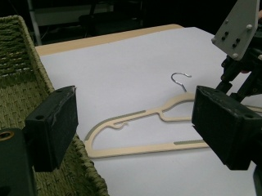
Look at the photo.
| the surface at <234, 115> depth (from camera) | 7.6 centimeters |
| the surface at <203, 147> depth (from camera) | 27.8 centimeters |
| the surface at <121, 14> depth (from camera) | 133.9 centimeters |
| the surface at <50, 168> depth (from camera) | 7.4 centimeters |
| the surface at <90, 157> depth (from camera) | 24.1 centimeters |
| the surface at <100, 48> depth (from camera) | 49.3 centimeters |
